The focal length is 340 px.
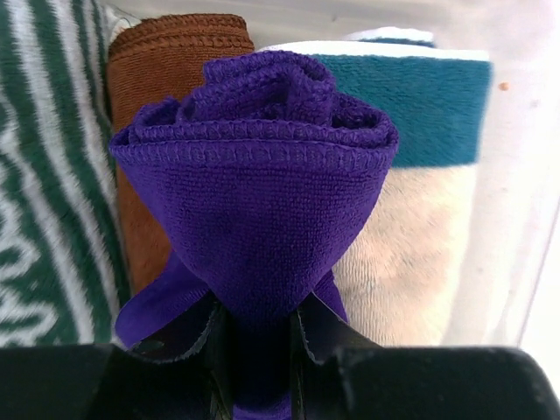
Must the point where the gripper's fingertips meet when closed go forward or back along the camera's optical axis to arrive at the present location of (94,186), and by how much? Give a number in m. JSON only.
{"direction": "forward", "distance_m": 0.020}

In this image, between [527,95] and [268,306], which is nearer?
[268,306]

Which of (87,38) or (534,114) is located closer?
(87,38)

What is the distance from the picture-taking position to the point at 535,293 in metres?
0.271

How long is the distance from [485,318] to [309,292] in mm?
241

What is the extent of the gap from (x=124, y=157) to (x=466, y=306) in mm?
275

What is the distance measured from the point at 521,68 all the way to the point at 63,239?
29.0 centimetres

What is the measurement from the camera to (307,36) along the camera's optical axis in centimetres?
21.1

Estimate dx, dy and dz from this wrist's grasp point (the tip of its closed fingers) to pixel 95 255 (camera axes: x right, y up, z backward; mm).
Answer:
(-85, 4, -17)

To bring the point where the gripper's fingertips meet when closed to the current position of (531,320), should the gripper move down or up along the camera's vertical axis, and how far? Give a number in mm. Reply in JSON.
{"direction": "down", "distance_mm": 64}

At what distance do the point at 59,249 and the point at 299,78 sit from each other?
0.132 metres

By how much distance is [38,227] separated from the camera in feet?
0.487

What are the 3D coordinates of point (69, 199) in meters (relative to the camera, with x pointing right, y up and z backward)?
(-0.101, 0.006, -0.158)

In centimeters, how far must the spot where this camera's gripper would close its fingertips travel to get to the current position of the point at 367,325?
6.3

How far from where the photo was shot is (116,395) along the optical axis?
0.134ft

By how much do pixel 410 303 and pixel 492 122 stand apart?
147 mm

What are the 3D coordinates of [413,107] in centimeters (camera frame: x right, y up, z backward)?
(5.8, 4.8, -15.3)

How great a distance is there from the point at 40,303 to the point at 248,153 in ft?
0.435

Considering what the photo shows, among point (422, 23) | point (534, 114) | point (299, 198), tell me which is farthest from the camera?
point (534, 114)

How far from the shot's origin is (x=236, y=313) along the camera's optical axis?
0.326 feet

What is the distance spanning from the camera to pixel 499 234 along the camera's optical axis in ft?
0.838

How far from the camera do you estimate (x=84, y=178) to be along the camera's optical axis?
165mm

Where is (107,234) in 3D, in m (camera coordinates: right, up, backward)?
(-0.090, -0.011, -0.171)

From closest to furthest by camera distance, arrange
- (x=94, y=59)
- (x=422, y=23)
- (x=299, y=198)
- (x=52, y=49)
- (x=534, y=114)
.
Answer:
(x=299, y=198), (x=52, y=49), (x=94, y=59), (x=422, y=23), (x=534, y=114)

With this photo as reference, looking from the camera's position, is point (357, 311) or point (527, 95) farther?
point (527, 95)

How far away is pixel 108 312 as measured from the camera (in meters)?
0.171

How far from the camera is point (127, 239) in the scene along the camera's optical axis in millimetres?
173
